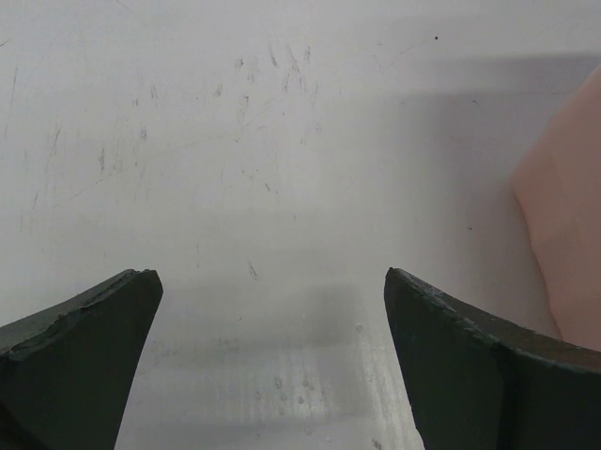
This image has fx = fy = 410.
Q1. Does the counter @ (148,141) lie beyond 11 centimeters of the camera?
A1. yes

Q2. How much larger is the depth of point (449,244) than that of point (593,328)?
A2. 3.7 centimeters

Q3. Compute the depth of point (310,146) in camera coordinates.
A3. 22.1 centimeters

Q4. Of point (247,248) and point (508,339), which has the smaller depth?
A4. point (508,339)

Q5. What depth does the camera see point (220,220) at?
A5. 20.5 centimeters

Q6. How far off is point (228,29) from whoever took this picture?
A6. 24.0 centimeters

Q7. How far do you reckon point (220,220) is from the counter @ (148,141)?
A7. 6.1 centimeters

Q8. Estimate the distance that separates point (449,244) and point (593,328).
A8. 6.6 centimeters

